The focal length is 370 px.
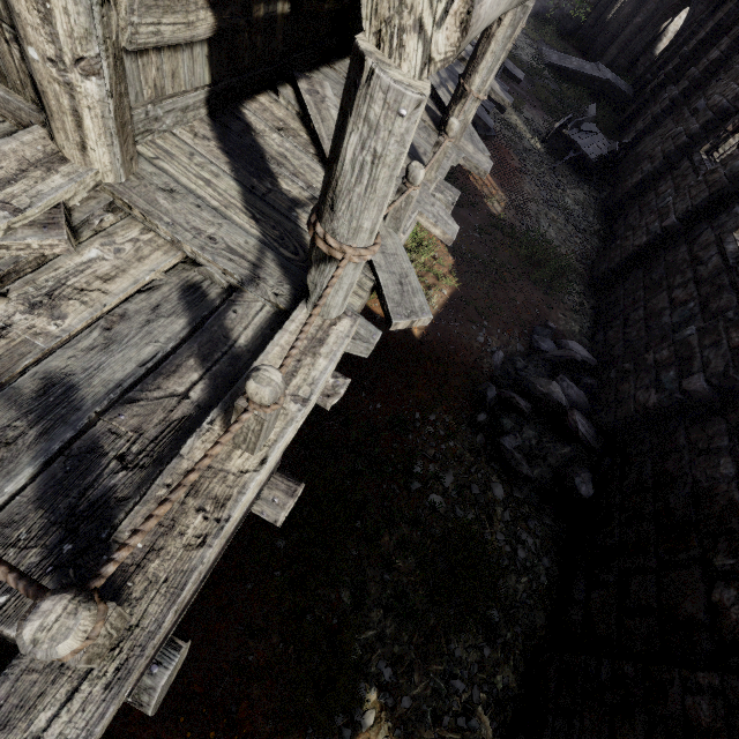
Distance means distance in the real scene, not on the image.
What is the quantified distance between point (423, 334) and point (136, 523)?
5.42 m

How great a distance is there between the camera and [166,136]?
332 centimetres

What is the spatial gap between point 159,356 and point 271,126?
9.99ft

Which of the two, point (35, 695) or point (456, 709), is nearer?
point (35, 695)

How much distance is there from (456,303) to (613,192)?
10050 millimetres

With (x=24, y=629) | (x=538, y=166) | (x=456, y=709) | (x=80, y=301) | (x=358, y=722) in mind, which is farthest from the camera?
(x=538, y=166)

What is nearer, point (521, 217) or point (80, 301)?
point (80, 301)

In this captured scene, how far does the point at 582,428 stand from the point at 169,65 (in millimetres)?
6915

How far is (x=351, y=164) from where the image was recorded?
2.07 m

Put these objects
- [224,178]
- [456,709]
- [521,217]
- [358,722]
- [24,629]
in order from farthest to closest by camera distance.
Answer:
[521,217], [456,709], [358,722], [224,178], [24,629]

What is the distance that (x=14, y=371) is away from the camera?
7.09 ft

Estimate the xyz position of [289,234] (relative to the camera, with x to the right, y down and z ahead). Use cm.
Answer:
(-75, -126, 347)

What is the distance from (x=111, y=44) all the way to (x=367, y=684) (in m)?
5.76

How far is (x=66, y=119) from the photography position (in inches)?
93.4

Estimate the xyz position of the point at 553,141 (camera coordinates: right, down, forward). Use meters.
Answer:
(7.18, -8.89, 14.41)

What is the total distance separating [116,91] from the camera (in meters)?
2.42

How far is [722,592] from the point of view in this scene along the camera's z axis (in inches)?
146

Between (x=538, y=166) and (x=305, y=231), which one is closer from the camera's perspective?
(x=305, y=231)

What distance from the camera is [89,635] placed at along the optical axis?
1267 millimetres

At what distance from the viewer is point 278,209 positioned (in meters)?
3.56

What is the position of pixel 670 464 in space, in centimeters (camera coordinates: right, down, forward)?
(412, 131, 507)

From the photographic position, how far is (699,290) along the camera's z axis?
674 cm

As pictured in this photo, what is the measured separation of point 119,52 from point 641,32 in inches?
1224
